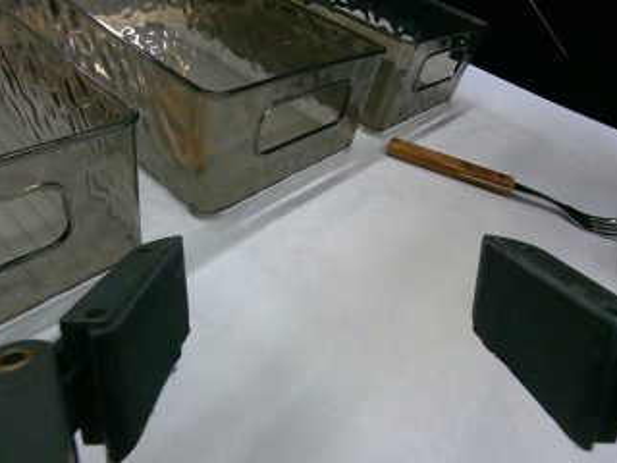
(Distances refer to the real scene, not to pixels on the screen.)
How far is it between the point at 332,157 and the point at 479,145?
0.15 metres

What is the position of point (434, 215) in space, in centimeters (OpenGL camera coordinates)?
(8.6, 1.1, -28.8)

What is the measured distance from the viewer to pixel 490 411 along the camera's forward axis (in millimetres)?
188

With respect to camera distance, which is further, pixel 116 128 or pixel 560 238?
pixel 560 238

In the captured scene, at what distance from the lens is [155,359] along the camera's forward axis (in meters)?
0.08

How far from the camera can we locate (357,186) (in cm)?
29.3

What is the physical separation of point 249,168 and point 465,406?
0.16 m

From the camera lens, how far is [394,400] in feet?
0.59

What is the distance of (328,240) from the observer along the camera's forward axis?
24.7cm

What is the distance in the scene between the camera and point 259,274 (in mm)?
216

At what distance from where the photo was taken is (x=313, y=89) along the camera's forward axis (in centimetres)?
23.9

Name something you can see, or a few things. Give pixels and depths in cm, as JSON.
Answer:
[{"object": "fork", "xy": [508, 182], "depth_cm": 31.7}]

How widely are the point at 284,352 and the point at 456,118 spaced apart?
0.32 metres

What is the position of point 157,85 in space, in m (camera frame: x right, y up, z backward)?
(-0.074, 0.071, -0.203)

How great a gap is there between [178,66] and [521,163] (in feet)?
1.03

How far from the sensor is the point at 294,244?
238 millimetres

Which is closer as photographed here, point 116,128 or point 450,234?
point 116,128

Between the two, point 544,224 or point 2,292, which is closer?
point 2,292
